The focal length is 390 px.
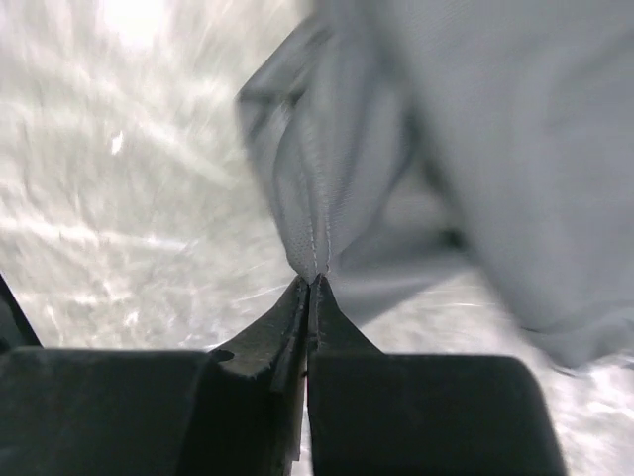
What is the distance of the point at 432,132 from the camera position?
18.3cm

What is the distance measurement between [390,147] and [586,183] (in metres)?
0.106

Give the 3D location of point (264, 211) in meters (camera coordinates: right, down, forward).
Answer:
(-0.029, -0.012, 0.189)

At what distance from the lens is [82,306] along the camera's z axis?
0.634 ft

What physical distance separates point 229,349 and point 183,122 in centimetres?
12.3

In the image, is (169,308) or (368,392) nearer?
(368,392)

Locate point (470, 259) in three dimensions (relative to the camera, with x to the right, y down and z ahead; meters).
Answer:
(0.080, 0.013, 0.213)

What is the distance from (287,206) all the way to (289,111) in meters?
0.043

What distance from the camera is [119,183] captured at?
175 mm

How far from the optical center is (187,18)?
155 mm

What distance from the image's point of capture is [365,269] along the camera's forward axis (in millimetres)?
207

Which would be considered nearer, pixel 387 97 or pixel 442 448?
pixel 442 448

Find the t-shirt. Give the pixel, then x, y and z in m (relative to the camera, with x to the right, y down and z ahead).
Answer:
(495, 149), at (0.083, -0.042, 0.187)

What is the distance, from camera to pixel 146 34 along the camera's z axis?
0.510 feet

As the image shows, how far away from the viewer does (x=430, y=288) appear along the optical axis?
217 millimetres

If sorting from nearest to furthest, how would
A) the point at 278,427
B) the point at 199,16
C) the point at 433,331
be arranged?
the point at 278,427, the point at 199,16, the point at 433,331

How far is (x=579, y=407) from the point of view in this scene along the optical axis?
0.271 m

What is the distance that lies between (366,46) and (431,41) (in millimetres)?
28
